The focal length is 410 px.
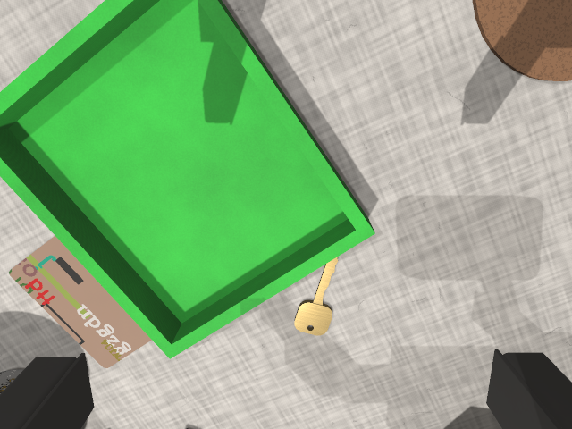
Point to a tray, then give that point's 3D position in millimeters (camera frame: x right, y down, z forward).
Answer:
(170, 165), at (-62, -26, 224)

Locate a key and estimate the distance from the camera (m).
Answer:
(315,307), 0.248 m

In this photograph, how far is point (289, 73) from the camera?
0.687ft

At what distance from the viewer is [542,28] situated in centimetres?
19.4

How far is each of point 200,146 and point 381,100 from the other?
0.320 feet

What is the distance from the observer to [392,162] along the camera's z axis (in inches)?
8.72

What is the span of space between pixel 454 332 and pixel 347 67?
0.561 feet

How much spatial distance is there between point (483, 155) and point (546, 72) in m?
0.048

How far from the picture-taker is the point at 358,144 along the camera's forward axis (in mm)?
219

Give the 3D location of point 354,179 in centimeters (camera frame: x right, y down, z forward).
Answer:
(3.8, -1.9, 22.5)

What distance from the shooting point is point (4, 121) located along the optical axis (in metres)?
0.209

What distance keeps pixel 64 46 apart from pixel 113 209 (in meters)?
0.086

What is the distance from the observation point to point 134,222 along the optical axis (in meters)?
0.236

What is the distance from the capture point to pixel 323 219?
23.0 centimetres

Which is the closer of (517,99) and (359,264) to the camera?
(517,99)

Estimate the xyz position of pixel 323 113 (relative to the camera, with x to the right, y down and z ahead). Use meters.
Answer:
(0.020, -0.053, 0.215)

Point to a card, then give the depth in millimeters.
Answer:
(79, 303), 257 millimeters

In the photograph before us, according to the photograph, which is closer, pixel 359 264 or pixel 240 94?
pixel 240 94

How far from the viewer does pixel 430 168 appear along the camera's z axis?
22.2 cm
